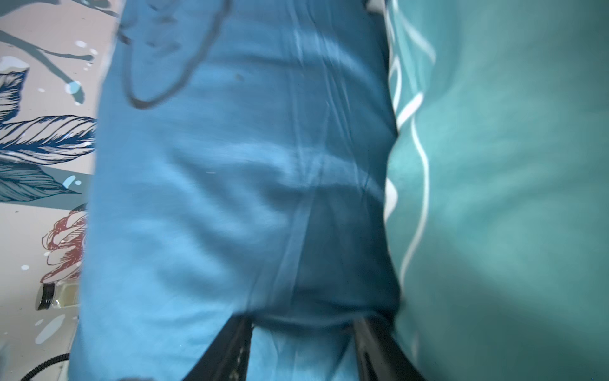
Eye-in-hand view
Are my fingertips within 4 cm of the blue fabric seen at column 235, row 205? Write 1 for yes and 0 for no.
0
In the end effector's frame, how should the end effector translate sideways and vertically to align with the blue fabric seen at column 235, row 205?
left: 3.1 cm / up: 3.8 cm
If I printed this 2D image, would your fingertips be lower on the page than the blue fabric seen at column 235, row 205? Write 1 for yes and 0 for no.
1
